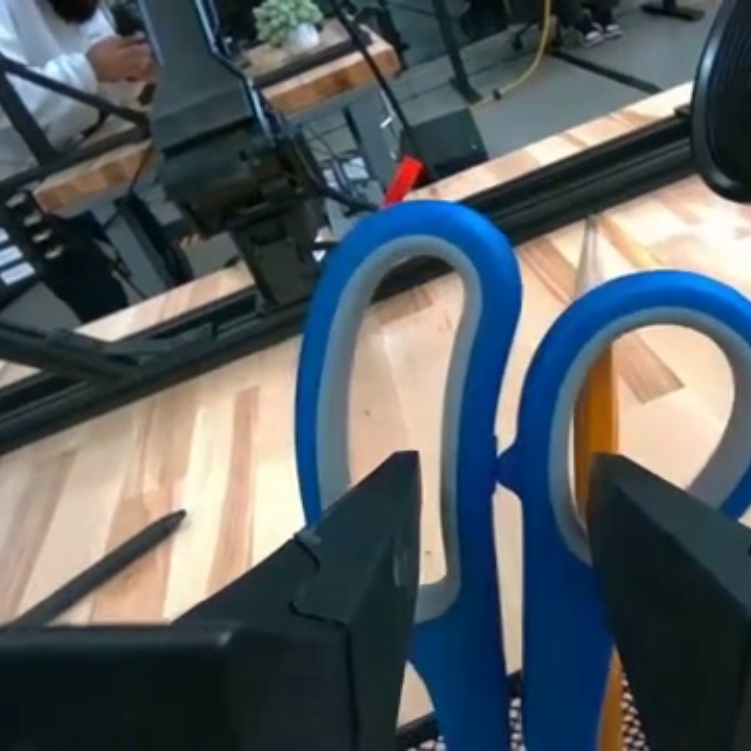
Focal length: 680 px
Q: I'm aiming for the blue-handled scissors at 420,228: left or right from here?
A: left
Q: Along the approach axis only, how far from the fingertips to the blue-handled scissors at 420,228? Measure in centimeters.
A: 0.7 centimeters
